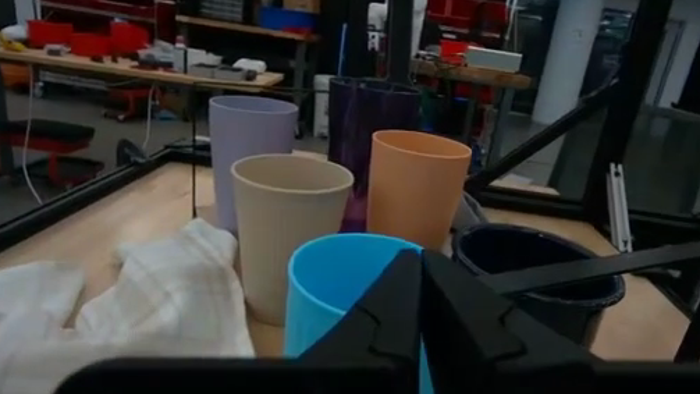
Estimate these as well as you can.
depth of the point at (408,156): 0.31 m
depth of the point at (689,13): 4.57 m
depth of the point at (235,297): 0.34 m
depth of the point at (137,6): 4.42 m
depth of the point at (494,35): 3.91 m
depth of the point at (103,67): 2.24 m
